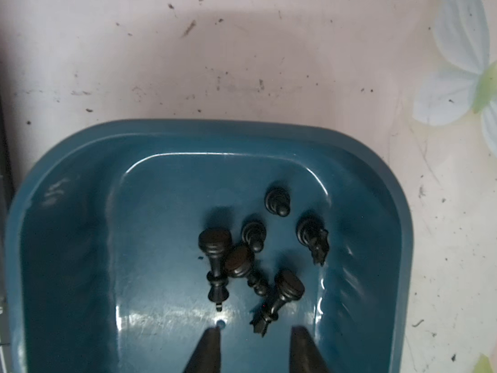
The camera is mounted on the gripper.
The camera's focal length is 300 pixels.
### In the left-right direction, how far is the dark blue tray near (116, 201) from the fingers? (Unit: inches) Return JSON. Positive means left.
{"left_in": 3.1}

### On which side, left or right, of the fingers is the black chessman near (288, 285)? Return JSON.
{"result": "right"}

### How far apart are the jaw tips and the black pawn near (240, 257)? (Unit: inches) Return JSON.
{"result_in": 3.2}

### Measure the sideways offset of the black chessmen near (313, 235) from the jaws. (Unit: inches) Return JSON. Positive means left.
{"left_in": -1.4}

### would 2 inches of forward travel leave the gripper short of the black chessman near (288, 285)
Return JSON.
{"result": true}

